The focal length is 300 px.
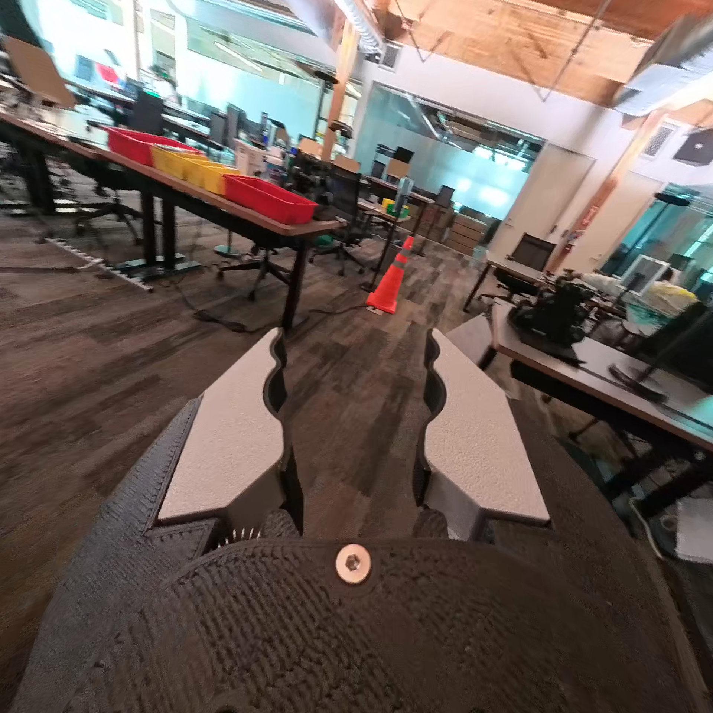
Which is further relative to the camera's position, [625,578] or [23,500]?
[23,500]

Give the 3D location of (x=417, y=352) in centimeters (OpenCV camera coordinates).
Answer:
(50.1, -2.9, 247.0)

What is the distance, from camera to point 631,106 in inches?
143.95

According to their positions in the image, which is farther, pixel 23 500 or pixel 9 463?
pixel 9 463

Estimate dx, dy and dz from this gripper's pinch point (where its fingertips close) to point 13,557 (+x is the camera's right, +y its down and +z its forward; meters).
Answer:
(-0.944, 0.566, 0.670)

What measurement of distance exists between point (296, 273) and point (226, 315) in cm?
60.5

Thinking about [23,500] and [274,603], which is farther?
[23,500]

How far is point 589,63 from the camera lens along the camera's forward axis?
13.956 feet

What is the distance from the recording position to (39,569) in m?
0.819

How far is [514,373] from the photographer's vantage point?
4.507ft

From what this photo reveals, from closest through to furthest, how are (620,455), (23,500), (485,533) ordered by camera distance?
(485,533), (23,500), (620,455)

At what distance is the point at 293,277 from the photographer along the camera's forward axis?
1885 millimetres

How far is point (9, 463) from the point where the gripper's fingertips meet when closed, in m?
1.468

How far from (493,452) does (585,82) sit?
7.528m

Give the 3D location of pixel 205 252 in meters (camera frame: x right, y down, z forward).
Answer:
(-1.398, -0.963, 2.776)

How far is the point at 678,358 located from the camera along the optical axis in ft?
5.819

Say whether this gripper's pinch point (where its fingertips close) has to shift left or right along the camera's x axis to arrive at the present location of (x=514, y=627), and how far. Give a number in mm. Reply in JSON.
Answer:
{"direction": "right", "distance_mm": 23}

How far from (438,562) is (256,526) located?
4.1 centimetres

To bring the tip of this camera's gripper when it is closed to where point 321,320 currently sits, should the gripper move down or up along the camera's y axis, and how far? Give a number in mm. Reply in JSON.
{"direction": "up", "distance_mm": 279}

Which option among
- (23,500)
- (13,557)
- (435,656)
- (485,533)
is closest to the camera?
(435,656)

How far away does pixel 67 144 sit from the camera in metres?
1.627

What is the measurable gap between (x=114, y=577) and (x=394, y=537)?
1341 mm

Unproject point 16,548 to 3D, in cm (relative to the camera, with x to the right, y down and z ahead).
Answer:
(-95.3, 53.9, 83.9)

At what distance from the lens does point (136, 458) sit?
1127 mm

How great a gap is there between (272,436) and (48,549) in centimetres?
127.6

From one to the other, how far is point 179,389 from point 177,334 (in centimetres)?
46.2

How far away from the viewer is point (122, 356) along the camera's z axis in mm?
1498
